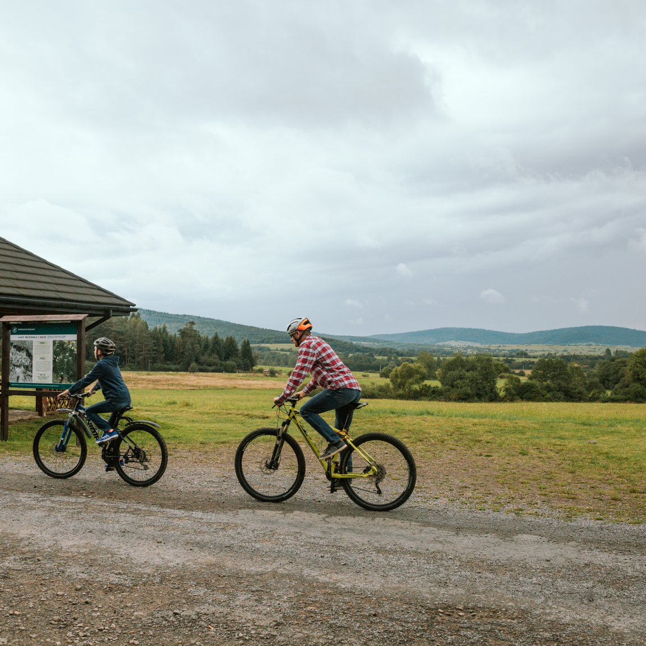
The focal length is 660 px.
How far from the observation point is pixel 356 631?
4.24 metres

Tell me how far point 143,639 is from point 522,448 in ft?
42.7

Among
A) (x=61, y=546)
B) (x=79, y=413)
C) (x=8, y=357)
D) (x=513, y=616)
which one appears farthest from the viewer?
(x=8, y=357)

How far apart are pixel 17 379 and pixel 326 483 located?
9.23 meters

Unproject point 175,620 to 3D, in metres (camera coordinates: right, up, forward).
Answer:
(-0.97, -1.95, 4.37)

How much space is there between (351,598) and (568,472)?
27.4 ft

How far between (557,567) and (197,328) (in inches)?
2141

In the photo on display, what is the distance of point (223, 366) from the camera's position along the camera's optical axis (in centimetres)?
4430

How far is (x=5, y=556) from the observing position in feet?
18.8

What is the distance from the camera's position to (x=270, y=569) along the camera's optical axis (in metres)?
5.42

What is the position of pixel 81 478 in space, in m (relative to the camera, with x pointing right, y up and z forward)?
(-3.49, -2.25, 9.55)

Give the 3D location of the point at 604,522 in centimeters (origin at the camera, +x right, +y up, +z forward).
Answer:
(328, -233, 782)

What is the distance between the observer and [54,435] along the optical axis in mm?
9857

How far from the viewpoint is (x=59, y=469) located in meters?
9.63

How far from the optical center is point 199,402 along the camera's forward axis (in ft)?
89.6

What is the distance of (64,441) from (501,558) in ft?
21.0

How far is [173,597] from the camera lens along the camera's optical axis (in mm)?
4772

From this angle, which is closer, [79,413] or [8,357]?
[79,413]

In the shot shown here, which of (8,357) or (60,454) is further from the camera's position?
(8,357)

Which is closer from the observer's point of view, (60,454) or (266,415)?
(60,454)

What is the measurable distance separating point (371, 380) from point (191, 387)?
2063 cm

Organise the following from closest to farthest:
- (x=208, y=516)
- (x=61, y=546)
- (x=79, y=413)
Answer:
1. (x=61, y=546)
2. (x=208, y=516)
3. (x=79, y=413)

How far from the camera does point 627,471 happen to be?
12.1 meters
